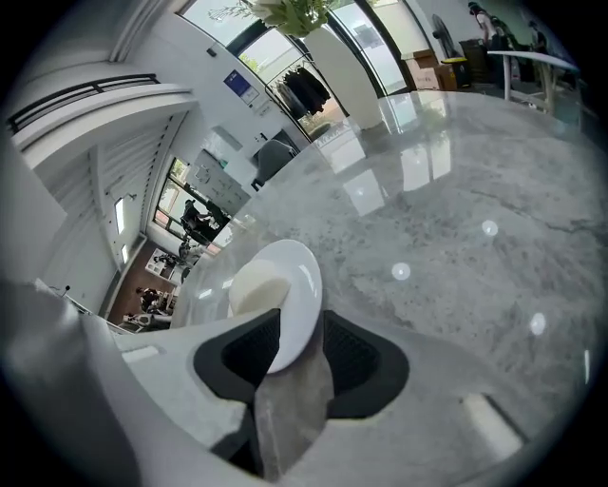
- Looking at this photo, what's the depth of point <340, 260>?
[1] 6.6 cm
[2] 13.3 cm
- 2
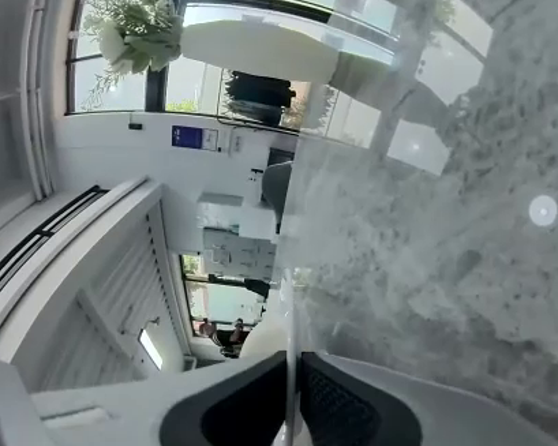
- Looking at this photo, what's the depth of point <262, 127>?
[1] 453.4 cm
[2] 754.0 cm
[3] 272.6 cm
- 3
